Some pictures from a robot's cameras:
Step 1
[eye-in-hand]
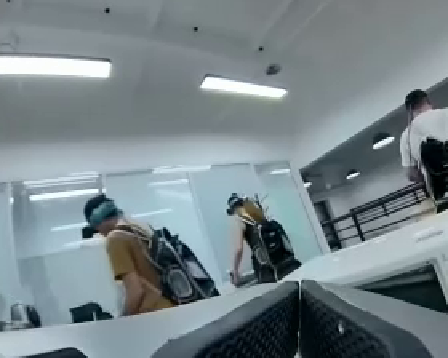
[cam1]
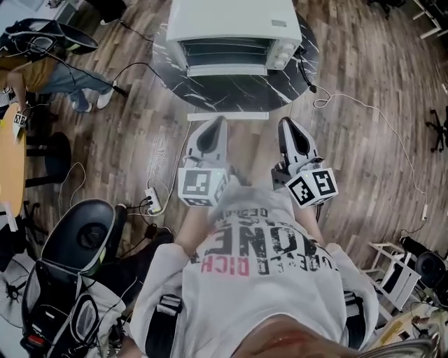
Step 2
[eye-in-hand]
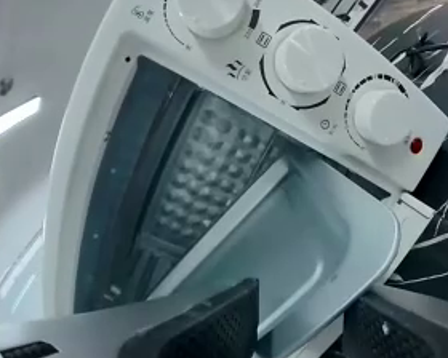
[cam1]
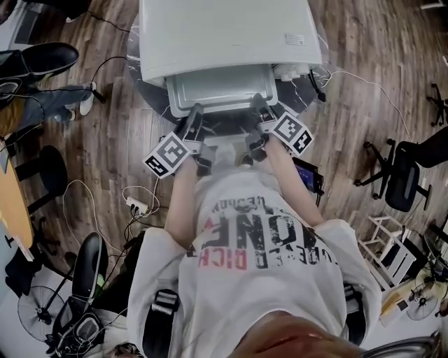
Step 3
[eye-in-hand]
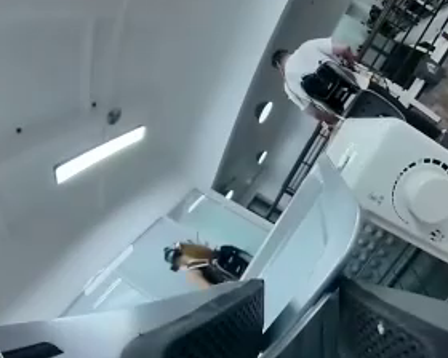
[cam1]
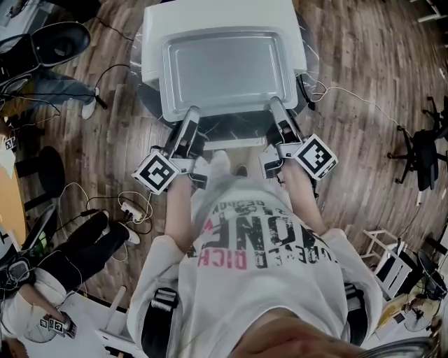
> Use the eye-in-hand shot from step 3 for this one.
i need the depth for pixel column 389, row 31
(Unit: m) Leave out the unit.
2.69
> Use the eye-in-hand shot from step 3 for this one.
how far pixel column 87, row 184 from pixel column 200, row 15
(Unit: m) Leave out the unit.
2.77
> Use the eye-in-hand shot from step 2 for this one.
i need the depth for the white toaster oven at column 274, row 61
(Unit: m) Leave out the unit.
0.12
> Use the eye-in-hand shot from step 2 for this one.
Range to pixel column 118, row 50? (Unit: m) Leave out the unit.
0.13
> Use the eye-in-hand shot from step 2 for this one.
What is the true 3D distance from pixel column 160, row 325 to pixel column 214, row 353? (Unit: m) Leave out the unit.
0.03
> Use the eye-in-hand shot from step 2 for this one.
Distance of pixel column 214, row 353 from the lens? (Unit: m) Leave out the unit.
0.08
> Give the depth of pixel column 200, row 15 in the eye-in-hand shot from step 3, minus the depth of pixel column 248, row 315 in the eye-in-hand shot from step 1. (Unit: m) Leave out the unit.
3.02
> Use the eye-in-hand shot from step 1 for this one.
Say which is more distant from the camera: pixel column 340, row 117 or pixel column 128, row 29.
pixel column 340, row 117
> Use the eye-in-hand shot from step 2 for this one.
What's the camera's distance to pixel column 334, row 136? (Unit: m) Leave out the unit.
0.14
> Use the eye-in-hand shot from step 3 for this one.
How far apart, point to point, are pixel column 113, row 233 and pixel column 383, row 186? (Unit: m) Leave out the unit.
3.80
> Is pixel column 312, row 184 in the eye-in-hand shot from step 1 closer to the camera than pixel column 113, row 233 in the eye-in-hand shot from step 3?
No
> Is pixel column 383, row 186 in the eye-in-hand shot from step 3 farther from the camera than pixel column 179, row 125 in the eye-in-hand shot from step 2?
No
